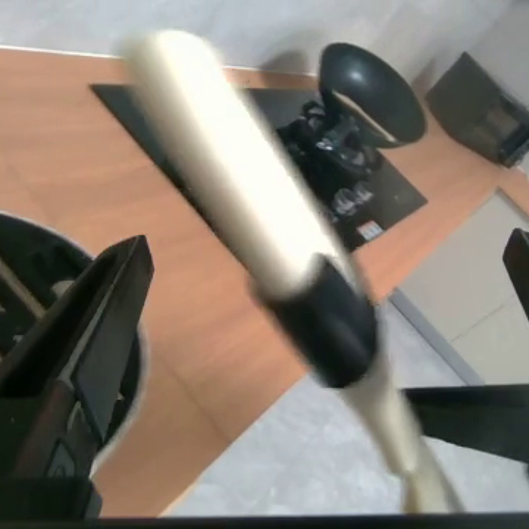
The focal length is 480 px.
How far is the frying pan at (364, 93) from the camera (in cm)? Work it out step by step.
Real size: about 25.1 cm
Endpoints: (321, 57), (418, 139)
Size in pixels = sqrt((418 - 321)^2 + (139 - 57)^2) = 127 px
Distance = focal length * real size / size in pixels = 480 * 25.1 / 127 = 94.9 cm
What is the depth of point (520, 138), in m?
1.68
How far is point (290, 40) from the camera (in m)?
1.05
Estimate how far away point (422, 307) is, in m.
2.01
